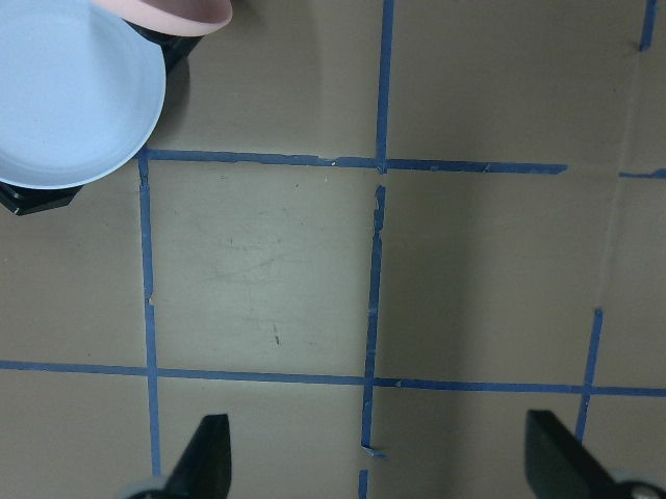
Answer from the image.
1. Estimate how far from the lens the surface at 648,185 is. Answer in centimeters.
48.1
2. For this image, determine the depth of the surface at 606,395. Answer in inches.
21.1
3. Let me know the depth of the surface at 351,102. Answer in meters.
0.472
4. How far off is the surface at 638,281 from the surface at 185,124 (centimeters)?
49.5
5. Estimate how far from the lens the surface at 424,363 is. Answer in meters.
0.532
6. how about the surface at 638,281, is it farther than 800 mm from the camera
No
